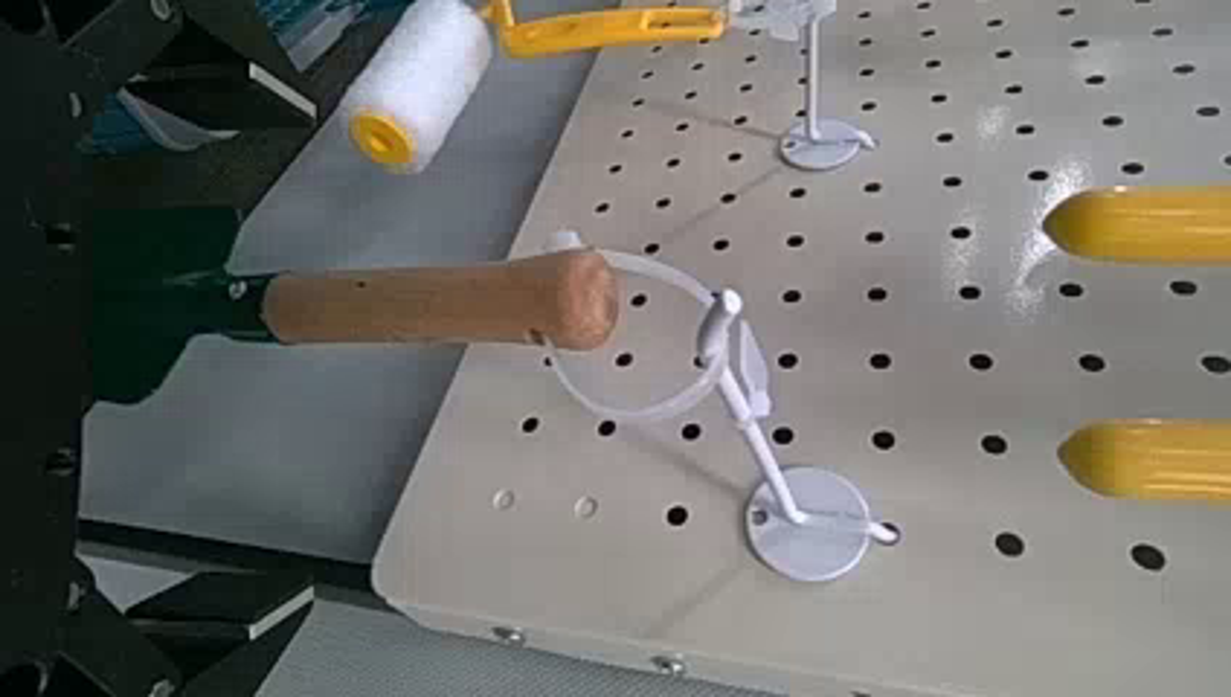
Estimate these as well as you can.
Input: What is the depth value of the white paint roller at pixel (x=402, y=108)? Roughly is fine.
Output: Around 250 mm
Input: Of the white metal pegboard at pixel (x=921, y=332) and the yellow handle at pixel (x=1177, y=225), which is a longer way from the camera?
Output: The white metal pegboard
